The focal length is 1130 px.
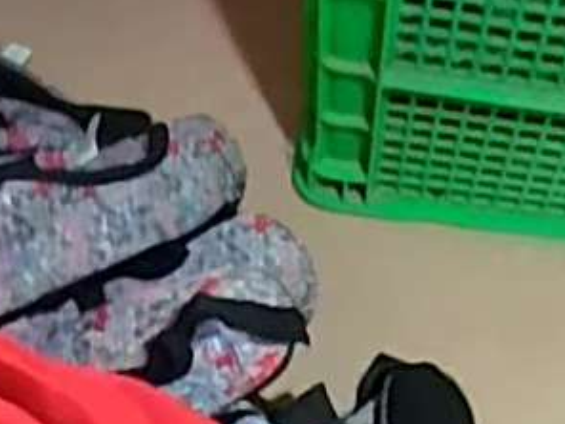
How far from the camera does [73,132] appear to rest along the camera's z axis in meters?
0.71

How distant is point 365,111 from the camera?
72.5cm

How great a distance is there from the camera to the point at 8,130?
2.214ft

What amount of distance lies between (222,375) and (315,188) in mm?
278

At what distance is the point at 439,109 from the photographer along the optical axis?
71.7cm

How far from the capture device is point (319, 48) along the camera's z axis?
68.9cm

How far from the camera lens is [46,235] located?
57.4 centimetres

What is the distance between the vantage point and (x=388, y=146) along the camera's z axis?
0.76 meters

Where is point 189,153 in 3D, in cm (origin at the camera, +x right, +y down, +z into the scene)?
(-5.6, -3.5, 68.3)

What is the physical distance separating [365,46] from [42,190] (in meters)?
0.22

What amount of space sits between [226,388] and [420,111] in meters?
0.25

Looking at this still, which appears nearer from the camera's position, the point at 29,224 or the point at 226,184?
the point at 29,224

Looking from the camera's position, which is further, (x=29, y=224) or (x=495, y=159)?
(x=495, y=159)

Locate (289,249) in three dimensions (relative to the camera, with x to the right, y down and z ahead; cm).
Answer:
(0.4, 2.3, 71.4)

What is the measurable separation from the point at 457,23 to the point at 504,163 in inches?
5.50

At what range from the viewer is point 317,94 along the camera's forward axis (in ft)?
2.38

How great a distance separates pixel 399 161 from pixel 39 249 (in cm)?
29.5

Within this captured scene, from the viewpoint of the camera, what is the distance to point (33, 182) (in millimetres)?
566

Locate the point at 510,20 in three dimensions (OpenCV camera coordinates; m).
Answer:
(0.131, -0.110, 0.640)

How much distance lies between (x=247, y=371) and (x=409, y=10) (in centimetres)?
23.1
